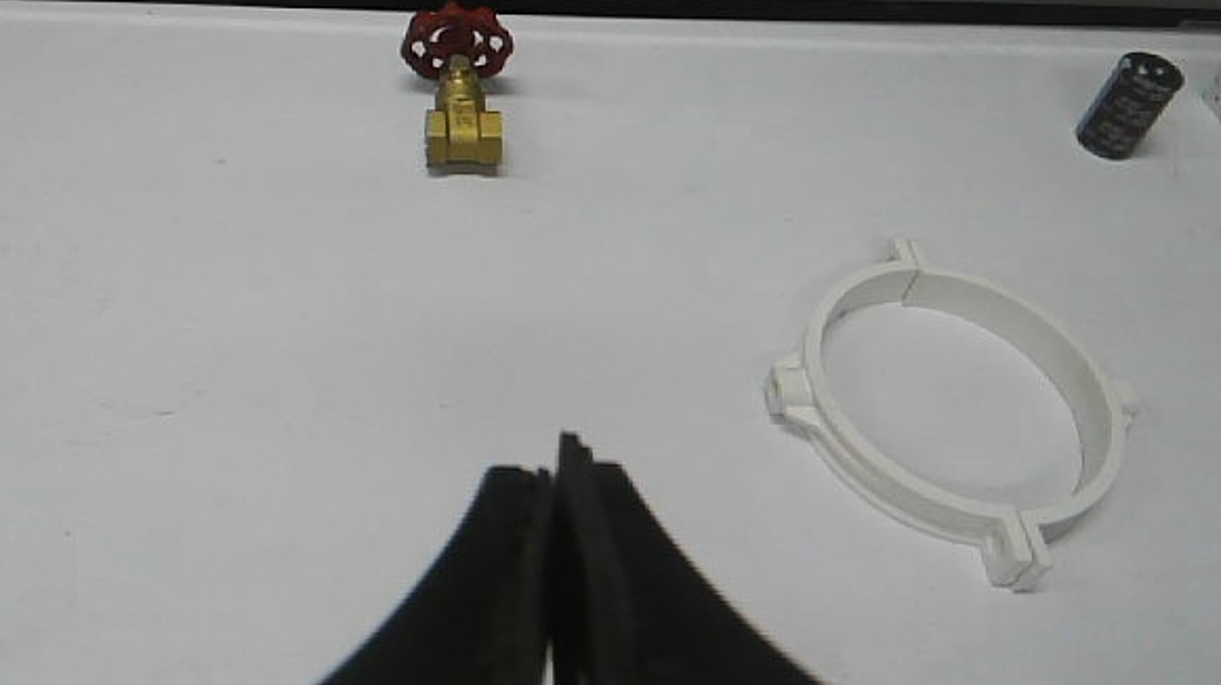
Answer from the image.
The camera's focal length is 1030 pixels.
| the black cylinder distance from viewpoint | 487 millimetres. |
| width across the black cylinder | 28 millimetres. |
